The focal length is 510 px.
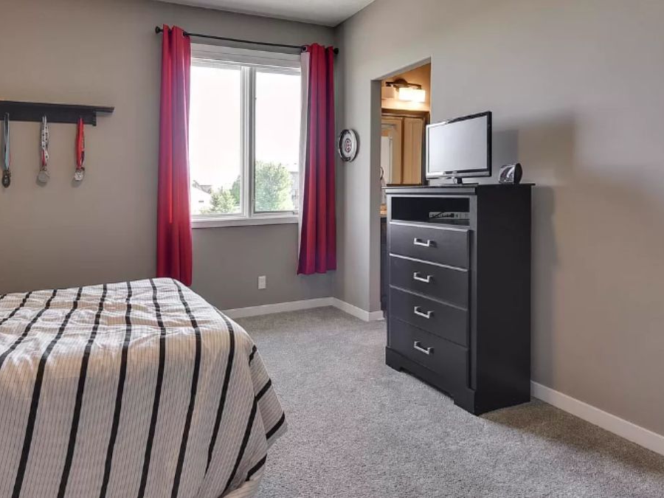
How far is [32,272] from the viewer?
11.9 feet

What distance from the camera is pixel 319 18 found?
448cm

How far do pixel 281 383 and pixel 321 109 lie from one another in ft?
8.39

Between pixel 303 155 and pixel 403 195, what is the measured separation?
5.45 ft

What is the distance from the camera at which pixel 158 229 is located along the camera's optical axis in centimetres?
396

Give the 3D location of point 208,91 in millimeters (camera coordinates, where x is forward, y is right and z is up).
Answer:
(4288, -1047, 1328)

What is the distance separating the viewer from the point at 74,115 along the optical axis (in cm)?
369

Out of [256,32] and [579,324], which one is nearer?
[579,324]

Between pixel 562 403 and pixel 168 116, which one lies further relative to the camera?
pixel 168 116

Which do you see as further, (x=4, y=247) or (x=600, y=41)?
(x=4, y=247)

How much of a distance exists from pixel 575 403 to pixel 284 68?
3.44 meters

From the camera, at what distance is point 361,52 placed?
14.3 feet

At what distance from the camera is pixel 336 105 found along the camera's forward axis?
471 cm

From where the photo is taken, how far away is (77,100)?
12.1 ft

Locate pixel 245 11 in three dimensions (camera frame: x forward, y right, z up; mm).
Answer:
(4239, -724, 1975)

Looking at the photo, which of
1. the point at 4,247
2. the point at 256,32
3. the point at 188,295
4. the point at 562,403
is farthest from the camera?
the point at 256,32

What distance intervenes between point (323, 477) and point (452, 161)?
1.87 metres

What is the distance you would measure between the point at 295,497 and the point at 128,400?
0.78m

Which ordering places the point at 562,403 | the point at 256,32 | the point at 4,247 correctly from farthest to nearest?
1. the point at 256,32
2. the point at 4,247
3. the point at 562,403

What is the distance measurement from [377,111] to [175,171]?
1.71 m

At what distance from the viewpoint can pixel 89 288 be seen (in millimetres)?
2496

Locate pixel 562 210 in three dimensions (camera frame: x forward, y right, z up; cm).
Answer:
(267, 116, 19)

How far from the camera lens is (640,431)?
236 centimetres
